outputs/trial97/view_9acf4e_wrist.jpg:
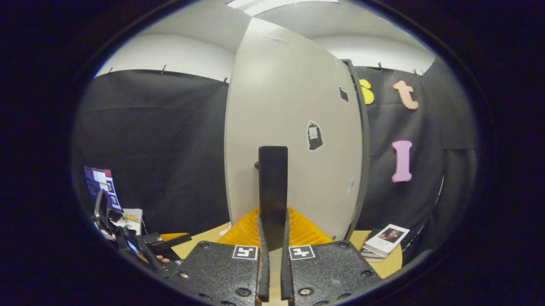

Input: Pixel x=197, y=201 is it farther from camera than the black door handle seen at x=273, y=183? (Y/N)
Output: Y
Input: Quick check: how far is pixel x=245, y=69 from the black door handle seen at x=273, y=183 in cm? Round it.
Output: I get 16 cm.
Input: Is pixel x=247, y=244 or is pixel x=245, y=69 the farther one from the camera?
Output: The farther one is pixel x=245, y=69.
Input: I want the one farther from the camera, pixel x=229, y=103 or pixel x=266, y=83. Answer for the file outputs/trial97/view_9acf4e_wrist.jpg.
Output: Pixel x=266, y=83 is farther.
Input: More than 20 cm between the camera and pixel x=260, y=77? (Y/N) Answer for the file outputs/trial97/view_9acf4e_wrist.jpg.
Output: N
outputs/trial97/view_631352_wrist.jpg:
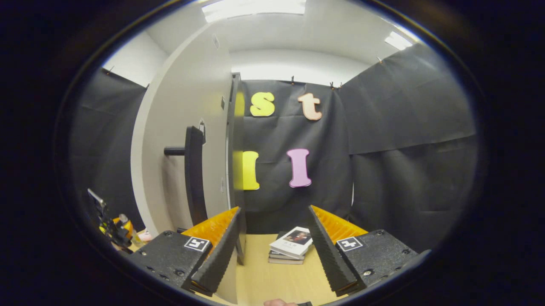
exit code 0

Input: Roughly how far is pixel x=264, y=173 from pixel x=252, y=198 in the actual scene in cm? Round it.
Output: Looks like 23 cm.
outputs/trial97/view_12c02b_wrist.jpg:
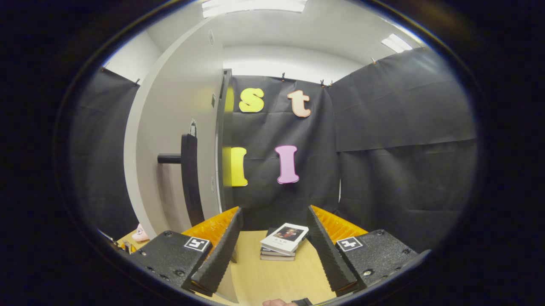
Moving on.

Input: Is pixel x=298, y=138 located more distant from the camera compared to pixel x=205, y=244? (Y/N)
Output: Y
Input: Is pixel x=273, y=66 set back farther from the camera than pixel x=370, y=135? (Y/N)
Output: Y
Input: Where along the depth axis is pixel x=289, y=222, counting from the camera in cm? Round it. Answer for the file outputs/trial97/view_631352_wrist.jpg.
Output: Depth: 94 cm.
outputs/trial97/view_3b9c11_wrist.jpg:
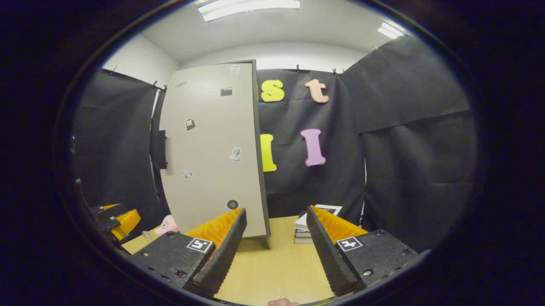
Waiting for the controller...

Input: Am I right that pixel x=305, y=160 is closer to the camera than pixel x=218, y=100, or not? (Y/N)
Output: N
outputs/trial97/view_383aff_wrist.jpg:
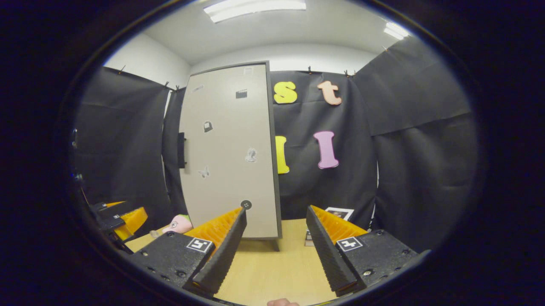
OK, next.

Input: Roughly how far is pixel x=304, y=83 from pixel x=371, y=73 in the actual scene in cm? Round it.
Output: I'd say 66 cm.
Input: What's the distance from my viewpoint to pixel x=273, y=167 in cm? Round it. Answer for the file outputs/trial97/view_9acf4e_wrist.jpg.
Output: Pixel x=273, y=167 sits about 12 cm away.
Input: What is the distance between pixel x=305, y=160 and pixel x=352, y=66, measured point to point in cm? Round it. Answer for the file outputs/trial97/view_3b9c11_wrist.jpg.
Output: About 113 cm, straight-line.
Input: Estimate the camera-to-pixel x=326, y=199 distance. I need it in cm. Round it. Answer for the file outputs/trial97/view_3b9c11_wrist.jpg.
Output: Around 100 cm.
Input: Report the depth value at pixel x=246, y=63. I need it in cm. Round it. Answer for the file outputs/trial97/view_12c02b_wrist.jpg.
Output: Around 107 cm.
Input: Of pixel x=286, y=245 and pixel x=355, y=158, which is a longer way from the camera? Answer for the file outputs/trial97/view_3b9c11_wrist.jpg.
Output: Looks like pixel x=355, y=158.
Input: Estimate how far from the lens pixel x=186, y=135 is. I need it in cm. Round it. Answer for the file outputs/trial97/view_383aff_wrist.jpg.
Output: That's 42 cm.
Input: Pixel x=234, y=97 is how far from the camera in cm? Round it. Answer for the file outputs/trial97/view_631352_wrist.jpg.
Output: Maybe 45 cm.
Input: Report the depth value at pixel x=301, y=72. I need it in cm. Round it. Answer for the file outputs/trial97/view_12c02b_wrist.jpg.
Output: That's 115 cm.
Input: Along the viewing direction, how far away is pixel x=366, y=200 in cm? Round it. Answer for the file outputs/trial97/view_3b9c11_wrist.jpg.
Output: Around 91 cm.
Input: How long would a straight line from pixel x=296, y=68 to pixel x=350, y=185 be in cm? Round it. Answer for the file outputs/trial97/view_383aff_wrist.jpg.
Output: Roughly 135 cm in a straight line.
